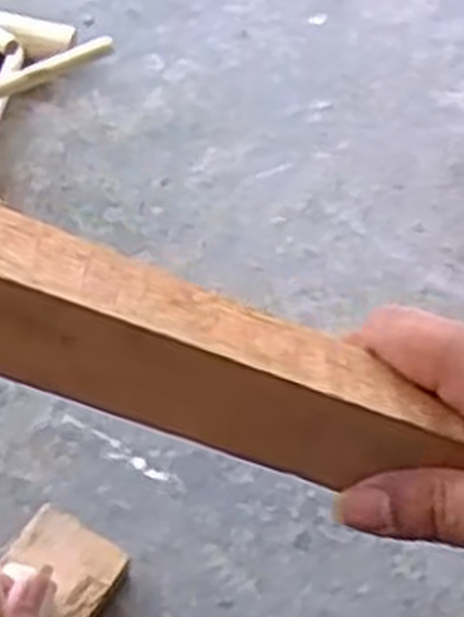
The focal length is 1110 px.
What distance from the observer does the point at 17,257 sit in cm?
31.7

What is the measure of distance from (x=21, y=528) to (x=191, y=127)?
32.1 centimetres

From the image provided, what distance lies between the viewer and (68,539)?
0.589 m

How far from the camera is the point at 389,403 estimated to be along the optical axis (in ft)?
1.130

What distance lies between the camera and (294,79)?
2.673 ft

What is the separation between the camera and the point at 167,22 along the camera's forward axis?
33.09 inches

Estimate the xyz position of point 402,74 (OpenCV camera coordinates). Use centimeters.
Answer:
(12.2, -17.0, 82.4)

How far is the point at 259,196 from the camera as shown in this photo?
761 millimetres

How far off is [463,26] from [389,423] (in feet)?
1.938

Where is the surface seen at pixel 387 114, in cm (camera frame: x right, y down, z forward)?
(10.9, -13.8, 80.5)

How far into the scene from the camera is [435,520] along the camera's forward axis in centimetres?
34.6

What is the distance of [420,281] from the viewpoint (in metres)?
0.736

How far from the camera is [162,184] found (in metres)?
0.754

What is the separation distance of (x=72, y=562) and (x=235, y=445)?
25.8 centimetres

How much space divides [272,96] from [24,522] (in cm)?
36.4

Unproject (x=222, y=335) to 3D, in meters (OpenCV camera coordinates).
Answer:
(-0.003, 0.008, 0.333)
